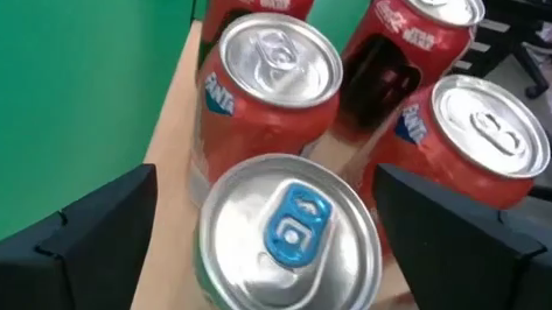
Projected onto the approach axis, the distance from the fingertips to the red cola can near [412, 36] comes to 121 millimeters.
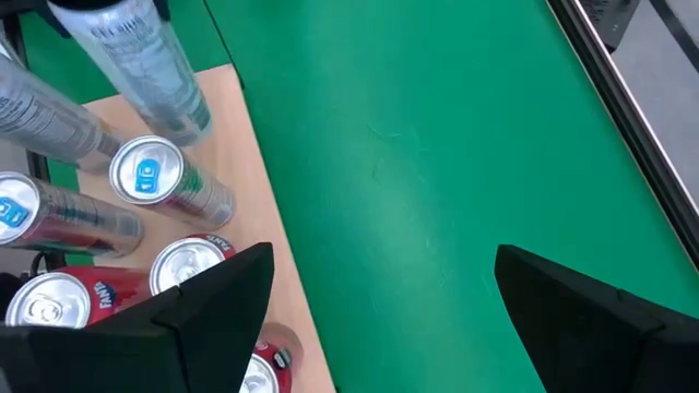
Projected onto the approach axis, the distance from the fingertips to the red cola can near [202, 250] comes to 129 millimeters.
